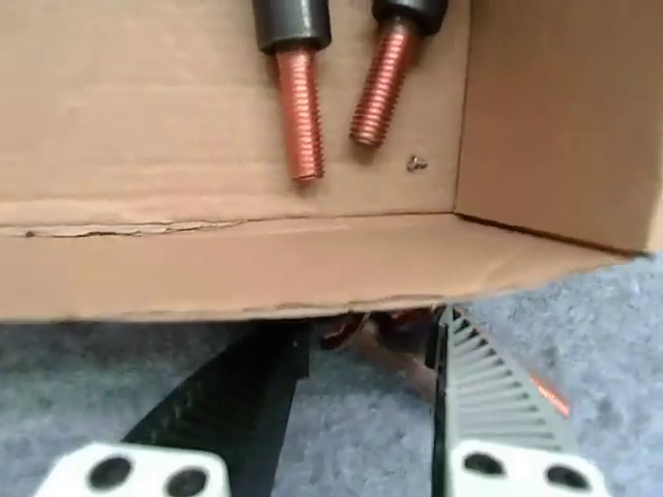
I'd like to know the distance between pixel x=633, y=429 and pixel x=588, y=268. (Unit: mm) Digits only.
110
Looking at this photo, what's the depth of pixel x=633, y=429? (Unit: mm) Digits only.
146
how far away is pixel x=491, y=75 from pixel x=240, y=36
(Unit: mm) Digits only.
56
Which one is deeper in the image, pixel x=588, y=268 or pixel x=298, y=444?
pixel x=298, y=444
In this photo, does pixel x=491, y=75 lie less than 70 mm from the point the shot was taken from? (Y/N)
N
